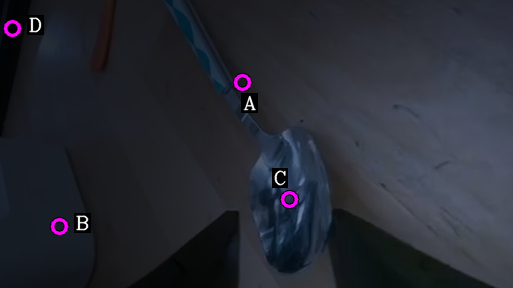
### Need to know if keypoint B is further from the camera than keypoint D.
No.

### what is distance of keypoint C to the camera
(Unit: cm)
Roughly 10.8 cm.

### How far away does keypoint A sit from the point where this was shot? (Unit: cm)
Roughly 15.7 cm.

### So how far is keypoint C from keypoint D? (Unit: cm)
Roughly 45.0 cm.

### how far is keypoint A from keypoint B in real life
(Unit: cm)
Roughly 17.6 cm.

